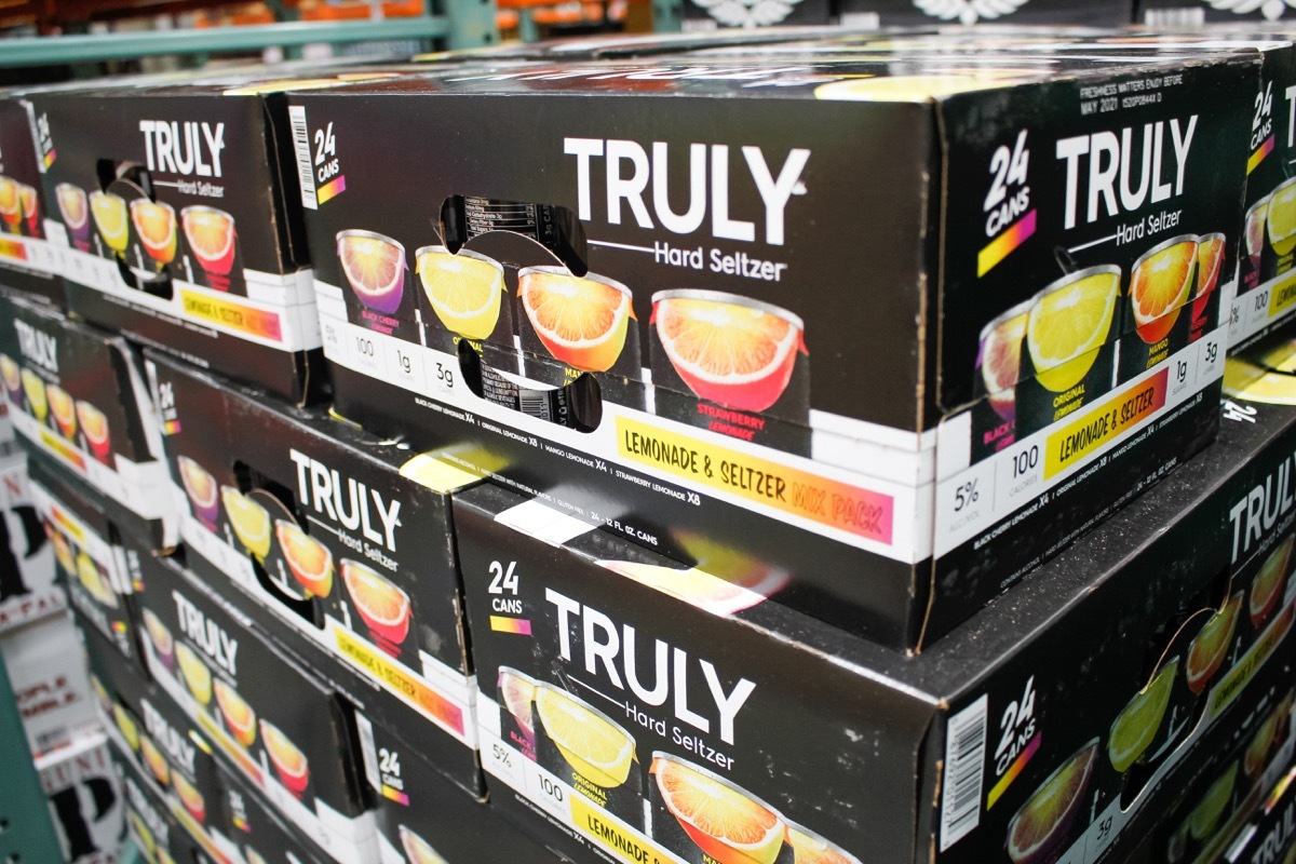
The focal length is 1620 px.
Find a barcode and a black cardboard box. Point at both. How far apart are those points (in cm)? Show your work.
Barcode: at (963, 772), depth ≈ 56.5 cm
Black cardboard box: at (802, 306), depth ≈ 54.8 cm
Offset across the image ≈ 17.1 cm
Depth offset = 56.5 - 54.8 = 1.7 cm
Straight-line distance = √(offset across the image² + depth offset²) = √(17.1² + 1.7²) = 17.2 cm
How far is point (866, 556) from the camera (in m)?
0.568
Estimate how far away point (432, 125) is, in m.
0.679
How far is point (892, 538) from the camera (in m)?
0.556
